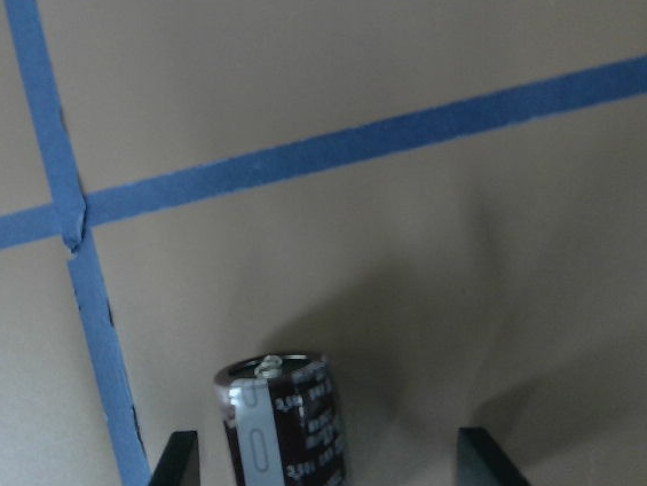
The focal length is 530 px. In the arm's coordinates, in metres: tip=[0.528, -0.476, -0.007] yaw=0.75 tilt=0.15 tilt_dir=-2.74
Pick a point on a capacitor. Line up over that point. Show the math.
Capacitor: pixel (283, 446)
Spot straight below the gripper: (324, 451)
Gap right in the image: about -0.007 m
Gap up in the image: about 0.016 m
Image right, in the arm's axes = (cos(yaw), sin(yaw)) = (cos(0.75), sin(0.75)) = (0.732, 0.682)
Image up, in the arm's axes = (-sin(yaw), cos(yaw)) = (-0.682, 0.732)
Move = gap right * image right + gap up * image up = -0.007 * (0.732, 0.682) + 0.016 * (-0.682, 0.732) = (-0.016, 0.007) m
Target = tip + move = (0.528, -0.476) + (-0.016, 0.007) = (0.512, -0.469) m
Distance to move = sqrt((-0.016)^2 + 0.007^2) = 0.017 m
Lined up before moving (within 0.02 m)? 0.017 < 0.02, so yes
